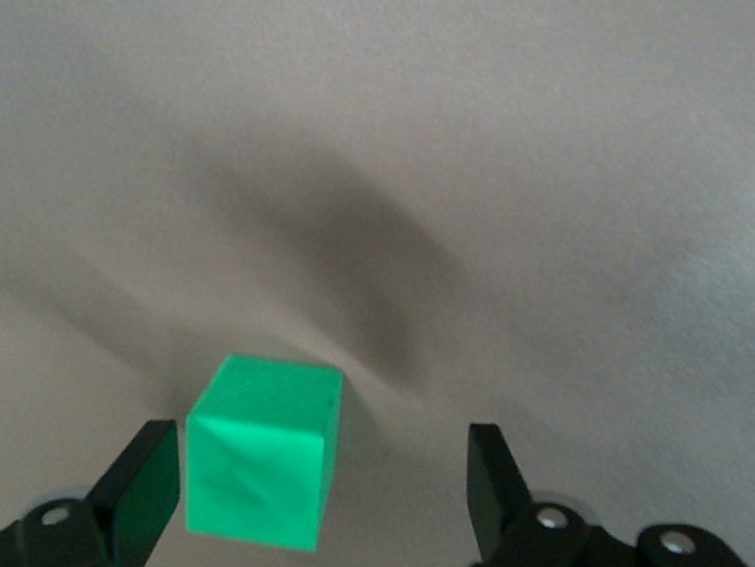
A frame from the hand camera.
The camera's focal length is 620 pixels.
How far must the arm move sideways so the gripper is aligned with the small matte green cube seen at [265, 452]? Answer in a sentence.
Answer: Laterally, the small matte green cube seen at [265, 452] lies away from the gripper tips by 1cm left.
